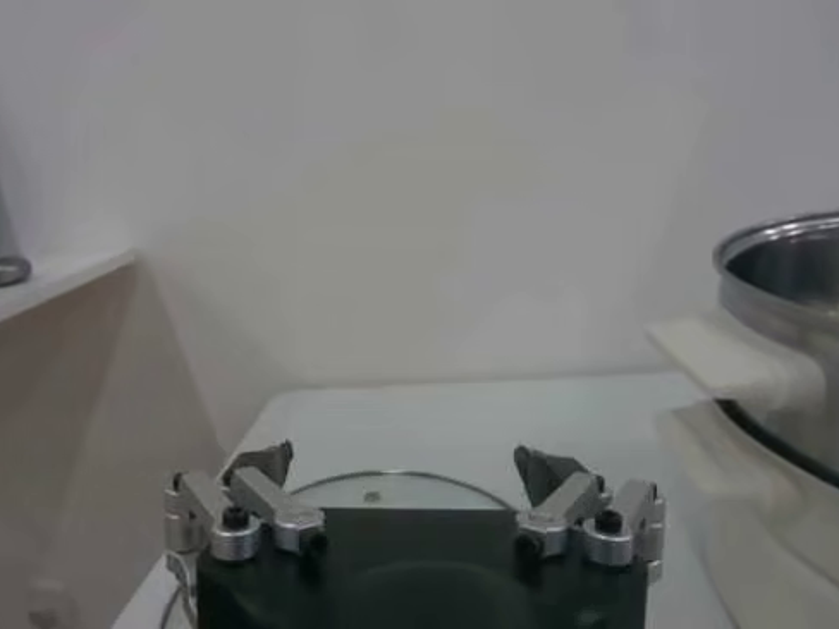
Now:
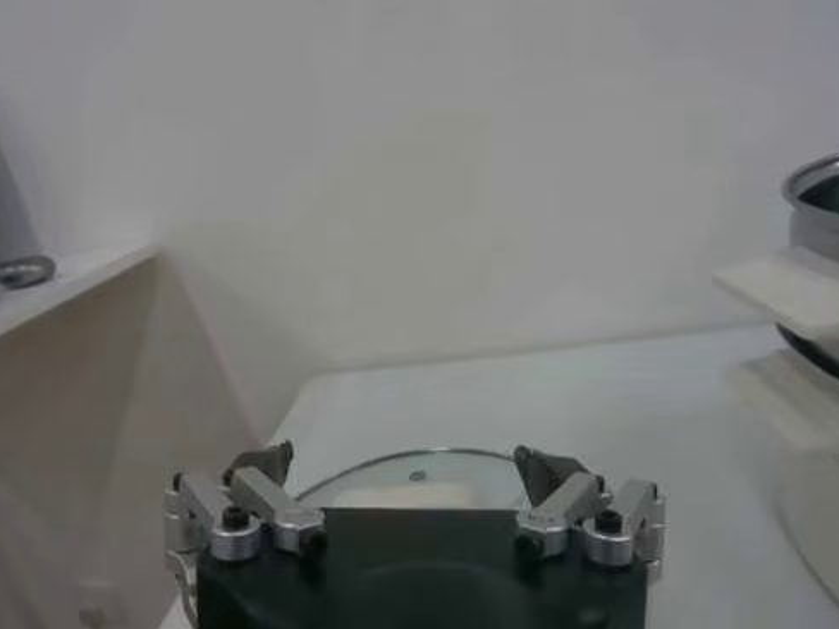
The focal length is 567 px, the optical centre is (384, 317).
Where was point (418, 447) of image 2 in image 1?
[372, 469]
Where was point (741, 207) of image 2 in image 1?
[696, 256]
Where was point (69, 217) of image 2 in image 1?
[49, 218]
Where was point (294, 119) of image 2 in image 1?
[278, 141]
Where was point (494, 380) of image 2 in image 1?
[454, 406]
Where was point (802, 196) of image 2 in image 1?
[729, 263]
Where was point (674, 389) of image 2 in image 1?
[622, 425]
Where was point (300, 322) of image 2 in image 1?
[271, 336]
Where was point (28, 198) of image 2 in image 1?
[9, 197]
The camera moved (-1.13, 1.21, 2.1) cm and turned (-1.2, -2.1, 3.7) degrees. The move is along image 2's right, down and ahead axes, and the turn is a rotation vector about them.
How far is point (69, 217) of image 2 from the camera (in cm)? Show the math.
In image 1: (49, 218)
Lens distortion: small
Without the rotation = (49, 218) rotated by (1.2, 2.1, -3.7) degrees = (69, 229)
Shift in y = 229 - 217 = 12 px
Pixels from centre = 229 - 317 = -88 px
Depth = (focal length · move down - pixels from centre · move ahead) / shift = (567 · 1.21 - (-88) · 2.1) / 12 = (686.07 - (-184.8)) / 12 = 870.87 / 12 = 72.6 cm
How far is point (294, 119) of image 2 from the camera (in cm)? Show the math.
In image 1: (278, 141)
Lens distortion: small
Without the rotation = (278, 141) rotated by (1.2, 2.1, -3.7) degrees = (287, 136)
Shift in y = 136 - 119 = 17 px
Pixels from centre = 136 - 317 = -181 px
Depth = (focal length · move down - pixels from centre · move ahead) / shift = (567 · 1.21 - (-181) · 2.1) / 17 = (686.07 - (-380.1)) / 17 = 1066.17 / 17 = 62.7 cm
